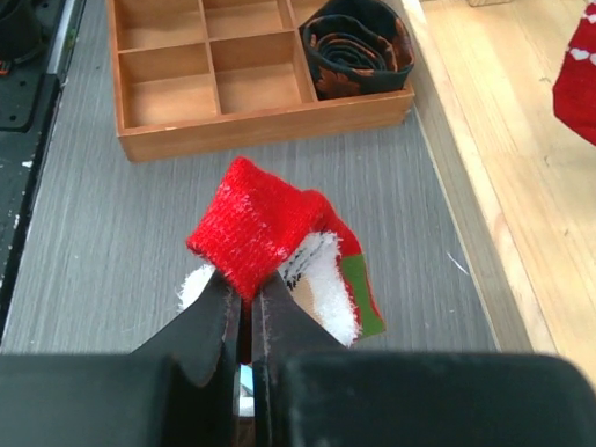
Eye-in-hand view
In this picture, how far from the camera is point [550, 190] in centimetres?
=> 46.8 centimeters
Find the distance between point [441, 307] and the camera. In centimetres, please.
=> 42.6 centimeters
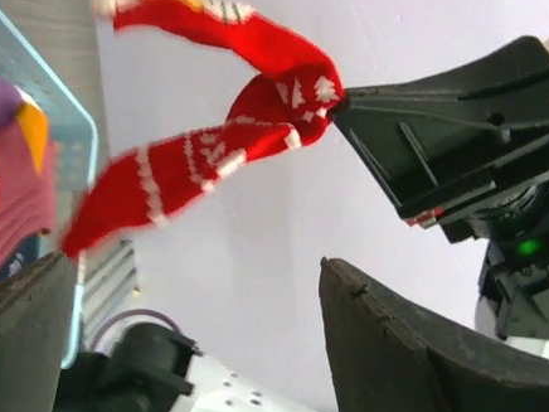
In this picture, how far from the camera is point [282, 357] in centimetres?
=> 81.5 centimeters
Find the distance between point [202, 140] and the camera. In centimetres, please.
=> 23.7 centimeters
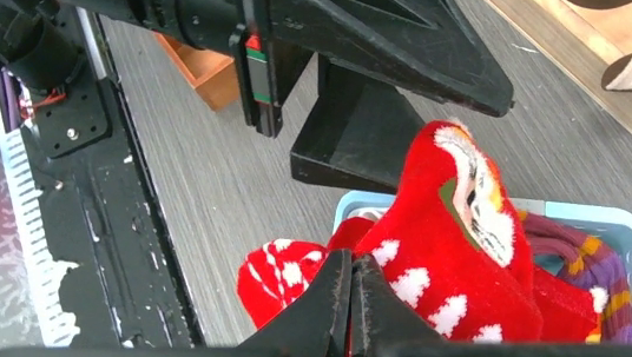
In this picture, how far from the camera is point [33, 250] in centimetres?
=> 50.1 centimeters
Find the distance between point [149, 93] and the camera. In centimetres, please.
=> 54.0 centimeters
